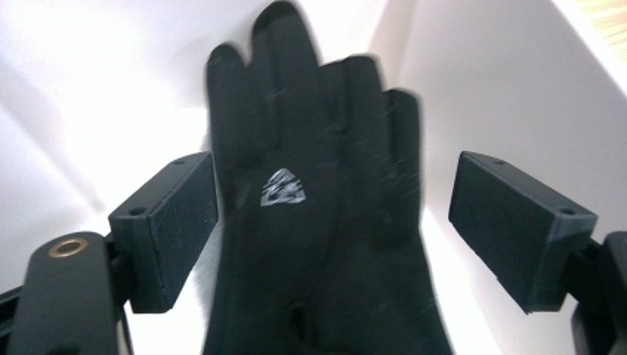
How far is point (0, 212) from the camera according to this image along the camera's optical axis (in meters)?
0.190

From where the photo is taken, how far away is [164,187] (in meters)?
0.081

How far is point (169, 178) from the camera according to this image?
8.6cm

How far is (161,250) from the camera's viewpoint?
0.238ft

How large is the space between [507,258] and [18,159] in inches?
10.29

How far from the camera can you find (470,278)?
0.225 m

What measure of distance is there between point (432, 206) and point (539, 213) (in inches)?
6.88

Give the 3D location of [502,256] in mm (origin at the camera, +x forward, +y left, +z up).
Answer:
(85, -50, -21)

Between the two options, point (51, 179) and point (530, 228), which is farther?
point (51, 179)

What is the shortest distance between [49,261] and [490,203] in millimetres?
105

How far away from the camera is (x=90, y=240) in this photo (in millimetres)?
68

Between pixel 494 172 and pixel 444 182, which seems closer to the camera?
pixel 494 172

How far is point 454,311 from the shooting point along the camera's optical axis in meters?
0.217

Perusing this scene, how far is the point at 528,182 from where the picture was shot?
83mm

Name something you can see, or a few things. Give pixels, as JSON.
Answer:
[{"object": "glove", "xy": [318, 215]}]

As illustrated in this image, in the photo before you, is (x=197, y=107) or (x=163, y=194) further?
(x=197, y=107)

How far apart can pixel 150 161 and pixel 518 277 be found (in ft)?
0.723

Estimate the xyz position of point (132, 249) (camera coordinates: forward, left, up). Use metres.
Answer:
(0.070, 0.040, -0.016)
